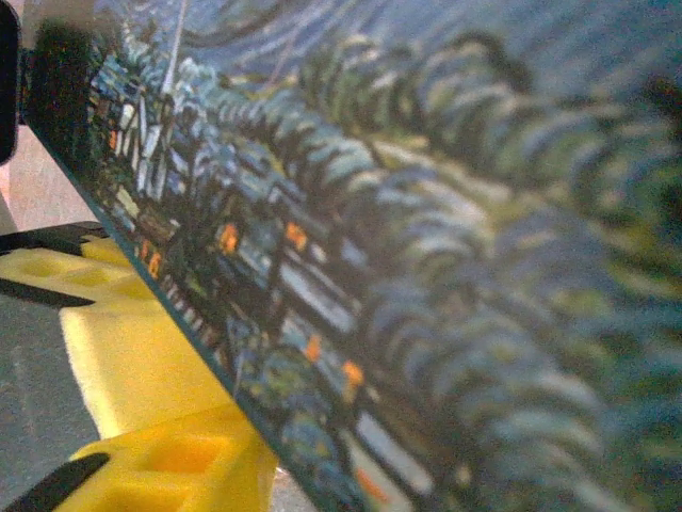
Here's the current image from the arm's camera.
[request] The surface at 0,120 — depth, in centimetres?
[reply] Looks like 11.5 cm.
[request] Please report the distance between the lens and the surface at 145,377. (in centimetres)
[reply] Roughly 7.1 cm.
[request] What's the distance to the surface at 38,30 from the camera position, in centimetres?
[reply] Maybe 10.9 cm.
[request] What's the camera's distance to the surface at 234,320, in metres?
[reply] About 0.063 m from the camera.
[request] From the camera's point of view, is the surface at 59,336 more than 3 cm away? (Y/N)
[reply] Y
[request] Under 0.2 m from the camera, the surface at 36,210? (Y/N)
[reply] N
